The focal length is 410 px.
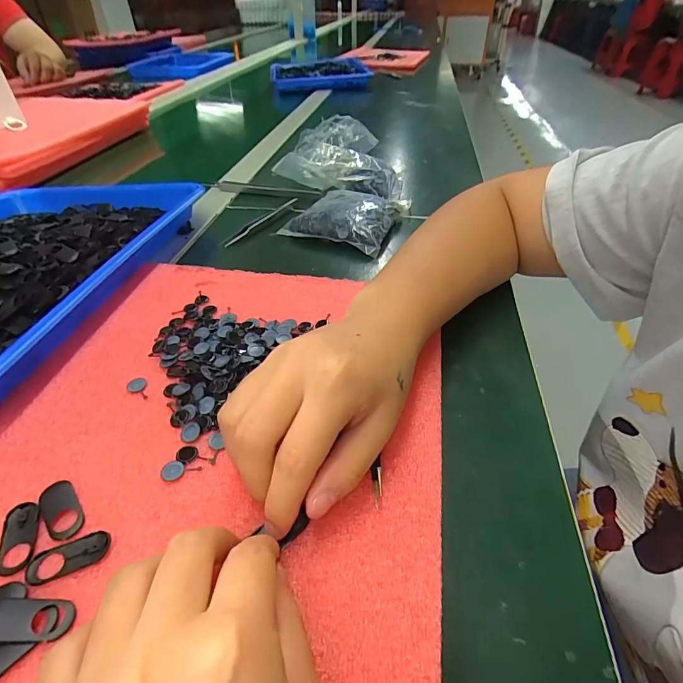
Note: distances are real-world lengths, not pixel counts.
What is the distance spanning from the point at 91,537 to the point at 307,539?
0.093 meters

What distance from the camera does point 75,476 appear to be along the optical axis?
0.203m

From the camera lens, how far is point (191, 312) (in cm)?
30.2

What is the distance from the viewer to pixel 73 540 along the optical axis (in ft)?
0.583

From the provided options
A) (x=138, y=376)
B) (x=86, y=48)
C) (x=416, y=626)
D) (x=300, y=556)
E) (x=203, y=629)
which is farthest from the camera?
(x=86, y=48)

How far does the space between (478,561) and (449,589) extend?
1.8cm

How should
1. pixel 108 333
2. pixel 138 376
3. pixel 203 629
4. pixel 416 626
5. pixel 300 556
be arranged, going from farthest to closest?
pixel 108 333, pixel 138 376, pixel 300 556, pixel 416 626, pixel 203 629

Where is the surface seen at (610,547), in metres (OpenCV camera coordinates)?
(0.181, 0.139, 0.277)

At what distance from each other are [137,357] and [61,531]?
0.113m

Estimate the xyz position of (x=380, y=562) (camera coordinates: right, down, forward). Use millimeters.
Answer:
(16, 92, 171)

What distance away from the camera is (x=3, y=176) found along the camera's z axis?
20.03 inches

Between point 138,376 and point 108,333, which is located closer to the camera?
point 138,376

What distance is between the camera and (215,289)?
1.067ft

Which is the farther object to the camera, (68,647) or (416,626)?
(416,626)

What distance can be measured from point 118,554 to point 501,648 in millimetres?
159

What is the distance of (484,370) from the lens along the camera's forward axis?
26.9 cm

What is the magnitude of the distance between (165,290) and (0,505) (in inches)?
7.03

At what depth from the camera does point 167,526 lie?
0.603ft

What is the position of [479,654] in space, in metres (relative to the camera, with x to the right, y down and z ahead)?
(0.052, 0.119, 0.156)

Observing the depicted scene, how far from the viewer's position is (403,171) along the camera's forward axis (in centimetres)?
53.3

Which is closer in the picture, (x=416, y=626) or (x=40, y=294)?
(x=416, y=626)

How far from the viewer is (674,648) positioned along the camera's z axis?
0.193 meters

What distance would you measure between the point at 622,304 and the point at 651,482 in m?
0.121
